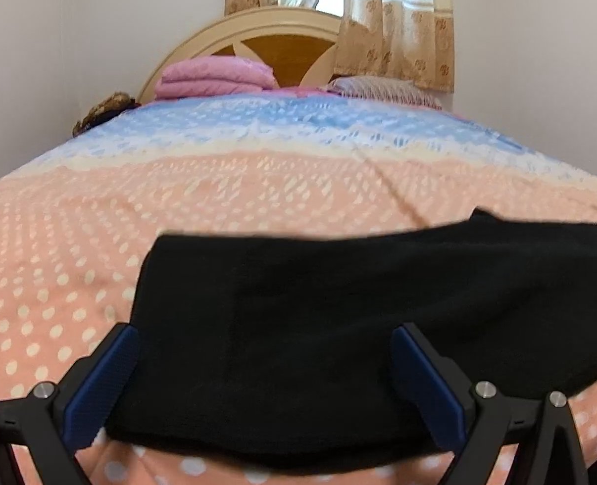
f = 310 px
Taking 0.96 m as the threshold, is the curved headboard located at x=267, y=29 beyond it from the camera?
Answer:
Yes
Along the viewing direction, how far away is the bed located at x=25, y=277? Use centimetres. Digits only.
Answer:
15.8
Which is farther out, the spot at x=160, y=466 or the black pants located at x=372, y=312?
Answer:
black pants located at x=372, y=312
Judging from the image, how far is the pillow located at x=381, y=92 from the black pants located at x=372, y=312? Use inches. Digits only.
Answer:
63.7
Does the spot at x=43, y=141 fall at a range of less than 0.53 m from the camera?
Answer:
No
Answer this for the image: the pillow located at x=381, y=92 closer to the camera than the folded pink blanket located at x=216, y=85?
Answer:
No
